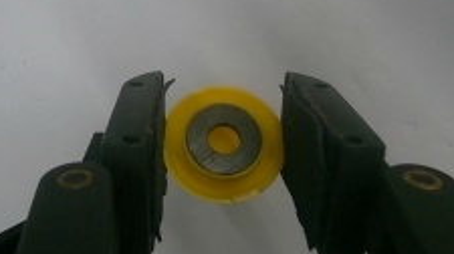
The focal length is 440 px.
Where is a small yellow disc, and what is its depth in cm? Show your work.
Location: (222, 154)
Edge pixels: (166, 145), (281, 145)
Span in pixels = 281 − 166 = 115 px
True span ≈ 2.3 cm
Depth = focal length × true span / span in pixels = 440 × 2.3 / 115 = 8.8 cm
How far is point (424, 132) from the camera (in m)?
0.141
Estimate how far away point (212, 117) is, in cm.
8.8
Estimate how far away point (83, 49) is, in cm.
14.7
